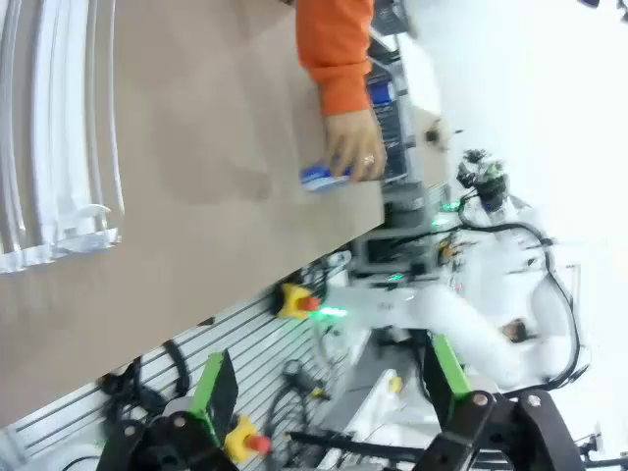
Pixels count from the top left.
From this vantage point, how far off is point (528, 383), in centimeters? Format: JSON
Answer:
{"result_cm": 70.9}
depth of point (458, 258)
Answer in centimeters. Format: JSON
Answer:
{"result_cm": 316.0}
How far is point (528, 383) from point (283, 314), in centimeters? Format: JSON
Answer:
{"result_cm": 62.7}
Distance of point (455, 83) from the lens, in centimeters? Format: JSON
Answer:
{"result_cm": 370.4}
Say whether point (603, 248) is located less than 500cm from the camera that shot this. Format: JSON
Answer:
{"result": true}
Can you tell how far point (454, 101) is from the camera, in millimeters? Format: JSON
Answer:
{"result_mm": 3755}
